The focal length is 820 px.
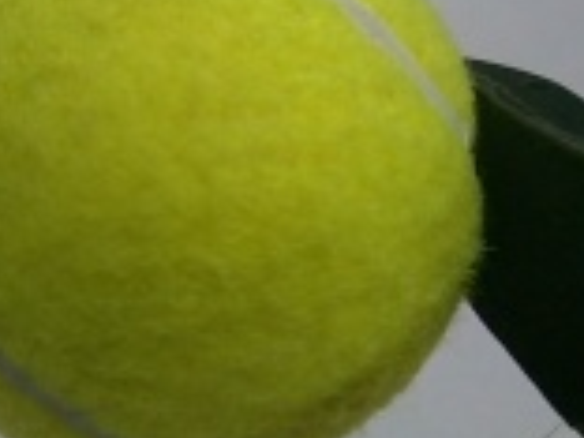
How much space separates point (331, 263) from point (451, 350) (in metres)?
0.237

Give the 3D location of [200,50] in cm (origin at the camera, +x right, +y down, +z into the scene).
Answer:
(-0.9, -1.6, 7.6)

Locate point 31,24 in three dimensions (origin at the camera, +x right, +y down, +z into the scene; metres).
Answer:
(-0.026, -0.020, 0.078)

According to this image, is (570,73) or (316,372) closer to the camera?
(316,372)

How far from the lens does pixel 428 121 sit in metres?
0.088

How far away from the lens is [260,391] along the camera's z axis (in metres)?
0.083

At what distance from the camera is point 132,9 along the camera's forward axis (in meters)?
0.077

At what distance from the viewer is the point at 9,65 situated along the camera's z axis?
0.253ft

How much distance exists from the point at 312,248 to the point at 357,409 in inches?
0.87

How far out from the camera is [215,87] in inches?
2.99

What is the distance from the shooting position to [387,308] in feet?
0.280

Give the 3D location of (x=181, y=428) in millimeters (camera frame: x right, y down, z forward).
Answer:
(-12, 22, 85)

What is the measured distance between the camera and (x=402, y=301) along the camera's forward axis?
87mm

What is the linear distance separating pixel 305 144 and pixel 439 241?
0.020 metres

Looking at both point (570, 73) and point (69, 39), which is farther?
point (570, 73)

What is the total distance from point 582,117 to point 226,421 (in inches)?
2.06

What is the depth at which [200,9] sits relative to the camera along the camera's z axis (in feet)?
0.254

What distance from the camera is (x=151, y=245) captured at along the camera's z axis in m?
0.076

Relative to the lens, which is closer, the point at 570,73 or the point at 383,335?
the point at 383,335

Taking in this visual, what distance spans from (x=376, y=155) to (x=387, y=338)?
19 millimetres

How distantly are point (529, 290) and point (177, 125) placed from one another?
0.156 ft
